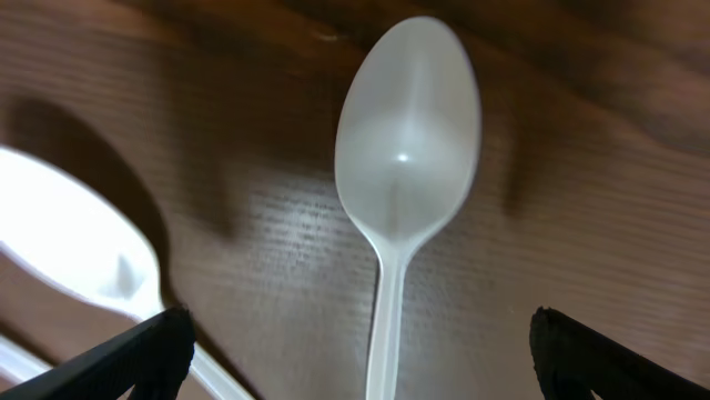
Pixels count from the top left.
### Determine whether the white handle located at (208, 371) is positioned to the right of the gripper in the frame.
No

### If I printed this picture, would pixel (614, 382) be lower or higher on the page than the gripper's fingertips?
Lower

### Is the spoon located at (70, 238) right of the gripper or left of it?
left

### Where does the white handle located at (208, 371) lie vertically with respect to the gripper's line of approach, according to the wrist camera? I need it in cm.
5.0 down

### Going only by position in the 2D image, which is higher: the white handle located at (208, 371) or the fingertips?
The fingertips

